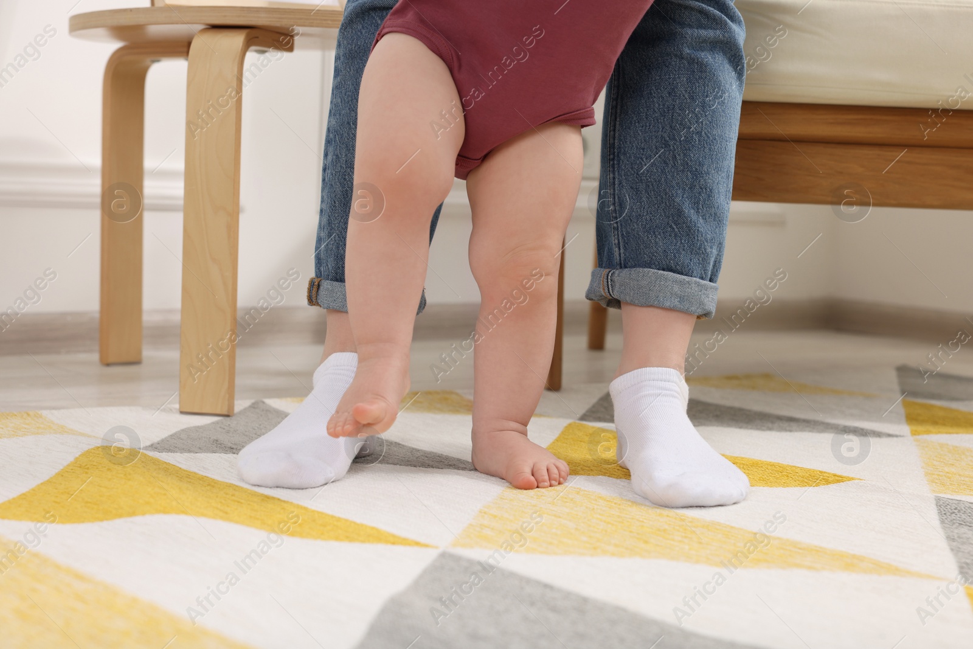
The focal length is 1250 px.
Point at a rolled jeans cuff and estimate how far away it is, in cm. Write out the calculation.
Pixel: (653, 290)
Edge pixels: (590, 283), (715, 298)
Size in pixels = √((715 − 590)² + (298 − 283)²) = 126 px
Physical size ≈ 12.6 cm
Distance from the camera = focal length × physical size ÷ size in pixels = 1250 × 12.6 ÷ 126 = 125.0 cm
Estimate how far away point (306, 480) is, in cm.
113.4
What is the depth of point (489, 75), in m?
1.138
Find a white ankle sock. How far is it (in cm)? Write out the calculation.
Pixel: (669, 444)
Edge pixels: (621, 376), (713, 505)
Size in pixels = √((713 − 621)² + (505 − 376)²) = 158 px
Physical size ≈ 15.0 cm
Distance from the camera = focal length × physical size ÷ size in pixels = 1250 × 15.0 ÷ 158 = 118.7 cm
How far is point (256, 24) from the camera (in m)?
1.433
